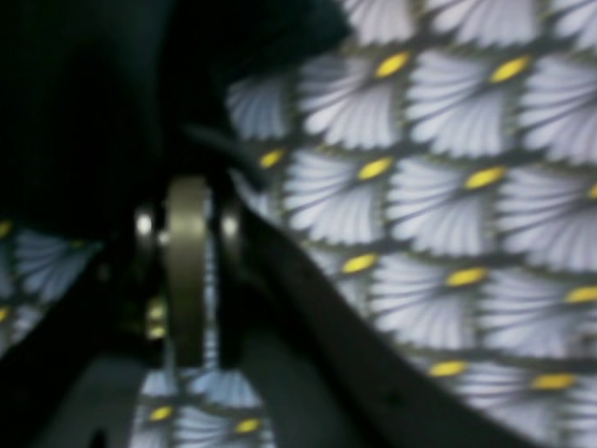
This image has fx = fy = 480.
The estimated depth of the point at (x=446, y=115) from the camera is 13.1 cm.
In this image, the depth of the point at (x=494, y=148) is roughly 13.3 cm.
The depth at the point at (x=323, y=378) is 6.5 cm.
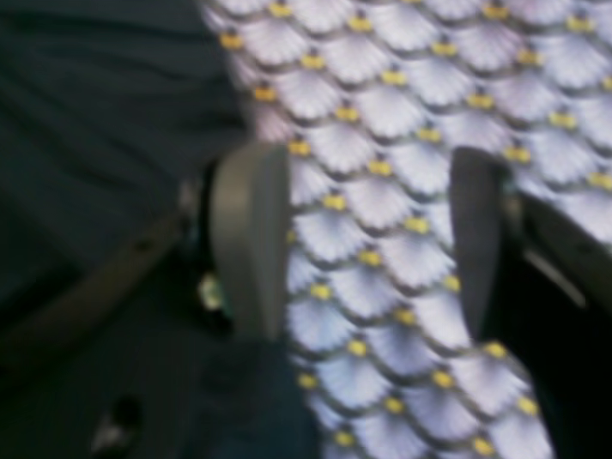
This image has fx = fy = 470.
The estimated depth of the point at (x=156, y=286) from the camera is 8.0 cm.
In this image, the depth of the point at (x=237, y=33) is roughly 21.3 cm.
The depth at the point at (x=511, y=76) is 19.6 cm.
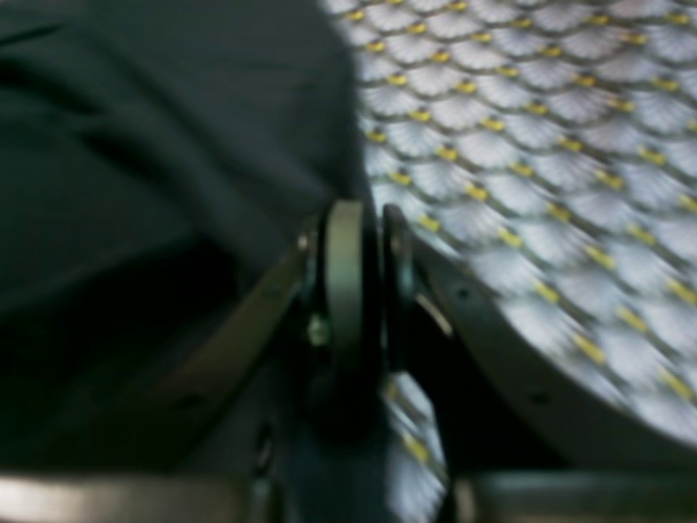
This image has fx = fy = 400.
The estimated depth of the point at (x=290, y=277) from the camera is 9.1 cm.
In this image, the depth of the point at (x=581, y=175) is roughly 19.0 cm.
The depth at the point at (x=581, y=108) is 20.3 cm.
